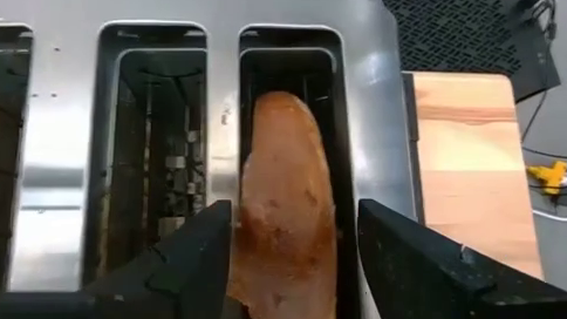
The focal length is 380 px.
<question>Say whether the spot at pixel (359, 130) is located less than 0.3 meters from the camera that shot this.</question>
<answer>Yes.</answer>
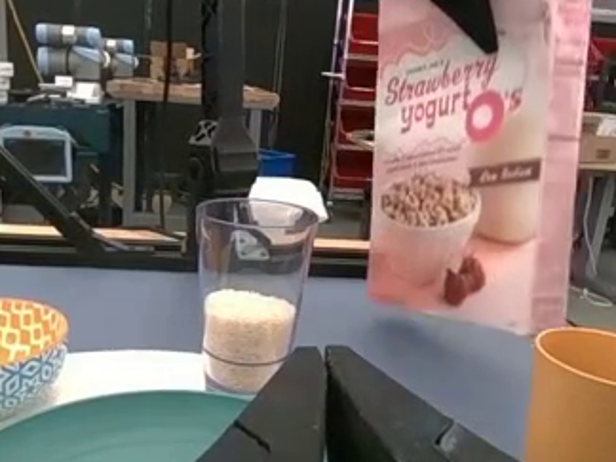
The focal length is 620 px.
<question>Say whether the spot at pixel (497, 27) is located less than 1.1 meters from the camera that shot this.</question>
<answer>Yes.</answer>
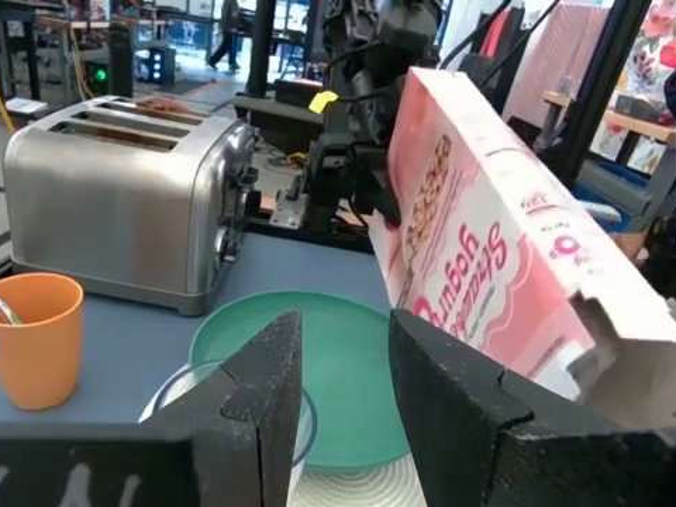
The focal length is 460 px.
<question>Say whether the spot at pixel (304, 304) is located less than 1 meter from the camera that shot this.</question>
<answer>Yes.</answer>
